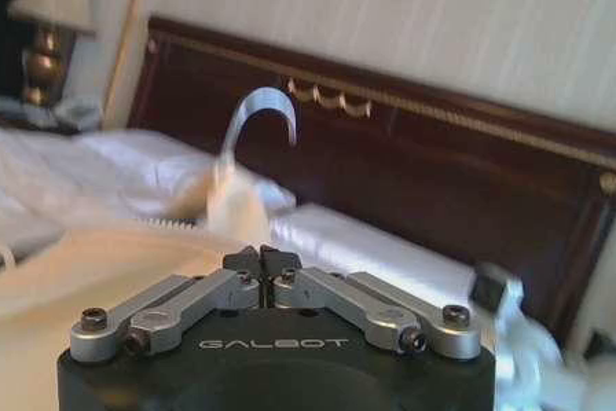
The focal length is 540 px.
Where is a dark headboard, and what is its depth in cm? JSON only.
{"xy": [470, 178], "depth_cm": 173.2}
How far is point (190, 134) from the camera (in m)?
2.396
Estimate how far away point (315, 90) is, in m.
2.057
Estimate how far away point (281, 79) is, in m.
2.143
